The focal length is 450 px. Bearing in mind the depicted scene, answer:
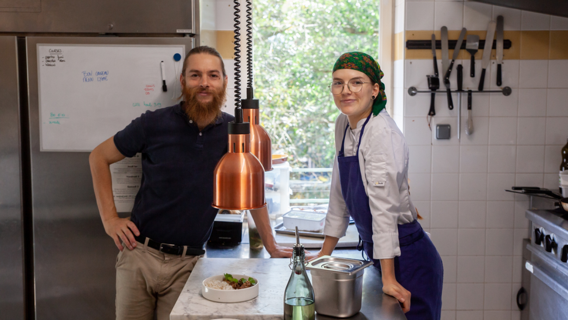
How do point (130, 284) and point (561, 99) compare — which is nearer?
point (130, 284)

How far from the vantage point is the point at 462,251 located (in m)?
2.78

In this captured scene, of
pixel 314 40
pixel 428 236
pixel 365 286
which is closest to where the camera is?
pixel 365 286

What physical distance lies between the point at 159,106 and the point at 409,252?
126cm

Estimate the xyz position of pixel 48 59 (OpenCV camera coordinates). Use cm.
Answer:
(-107, -46, 204)

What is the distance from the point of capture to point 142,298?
1907mm

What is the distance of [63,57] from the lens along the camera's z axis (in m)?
2.05

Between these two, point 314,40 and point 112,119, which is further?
point 314,40

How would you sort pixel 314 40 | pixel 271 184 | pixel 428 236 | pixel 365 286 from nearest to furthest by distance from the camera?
1. pixel 365 286
2. pixel 428 236
3. pixel 271 184
4. pixel 314 40

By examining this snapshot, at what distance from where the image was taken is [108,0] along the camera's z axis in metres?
2.03

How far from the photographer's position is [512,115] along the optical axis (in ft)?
8.83

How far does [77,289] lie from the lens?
7.04 ft

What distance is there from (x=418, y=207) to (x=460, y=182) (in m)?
0.30

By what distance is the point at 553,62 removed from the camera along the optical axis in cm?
266

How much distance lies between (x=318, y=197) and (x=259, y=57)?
1019 millimetres

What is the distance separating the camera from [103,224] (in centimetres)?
208

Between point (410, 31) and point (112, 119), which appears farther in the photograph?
point (410, 31)

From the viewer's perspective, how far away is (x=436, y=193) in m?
2.76

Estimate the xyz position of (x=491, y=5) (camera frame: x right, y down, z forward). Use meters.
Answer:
(1.21, -0.90, 2.63)

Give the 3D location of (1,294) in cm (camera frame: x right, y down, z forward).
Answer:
(-134, 64, 213)

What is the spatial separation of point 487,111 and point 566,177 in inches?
21.9

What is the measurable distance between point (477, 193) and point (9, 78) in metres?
2.60

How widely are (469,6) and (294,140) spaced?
135 centimetres
